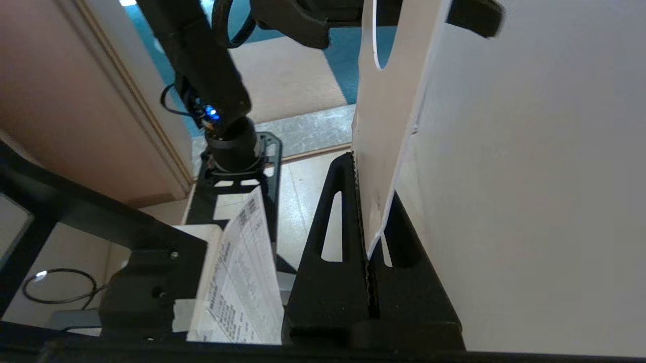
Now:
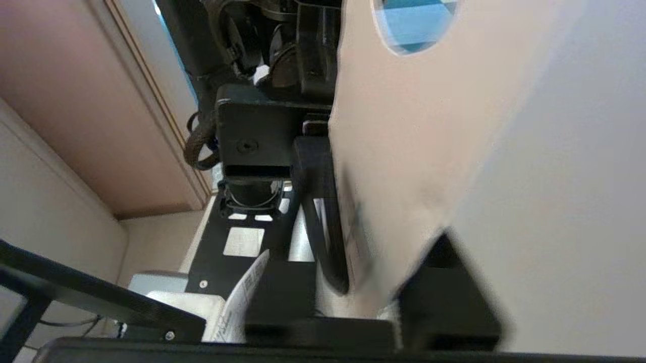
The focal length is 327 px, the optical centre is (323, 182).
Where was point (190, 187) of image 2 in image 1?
[170, 175]
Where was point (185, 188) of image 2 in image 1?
[166, 176]
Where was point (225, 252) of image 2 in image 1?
[214, 218]
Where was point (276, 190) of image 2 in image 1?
[260, 154]
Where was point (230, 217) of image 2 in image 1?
[216, 184]
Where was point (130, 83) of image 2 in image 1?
[98, 68]
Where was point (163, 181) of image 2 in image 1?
[142, 170]
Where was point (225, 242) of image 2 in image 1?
[214, 210]
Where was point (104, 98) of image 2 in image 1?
[72, 85]
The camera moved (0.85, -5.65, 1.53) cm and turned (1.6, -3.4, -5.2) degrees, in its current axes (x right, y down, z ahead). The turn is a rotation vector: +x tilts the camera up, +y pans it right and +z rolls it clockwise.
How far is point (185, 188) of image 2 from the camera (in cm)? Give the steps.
Same point in image 1: (166, 176)
Lens distortion: small
With the camera's turn undone = (166, 176) rotated by (-1.6, 3.4, 5.2) degrees = (190, 172)
Parallax in y = 172 - 188 = -16 px
Pixels from centre = 172 - 182 = -10 px
Depth = (focal length * move down - pixels from centre * move ahead) / parallax = (327 * (-5.65) - (-10) * 1.53) / (-16) = (-1847.55 - (-15.3)) / (-16) = -1832.25 / (-16) = 114.5 cm
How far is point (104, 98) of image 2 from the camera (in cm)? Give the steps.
Same point in image 1: (72, 85)
Lens distortion: small
With the camera's turn undone = (72, 85) rotated by (-1.6, 3.4, 5.2) degrees = (112, 78)
Parallax in y = 78 - 98 = -20 px
Pixels from centre = 78 - 182 = -104 px
Depth = (focal length * move down - pixels from centre * move ahead) / parallax = (327 * (-5.65) - (-104) * 1.53) / (-20) = (-1847.55 - (-159.12)) / (-20) = -1688.43 / (-20) = 84.4 cm
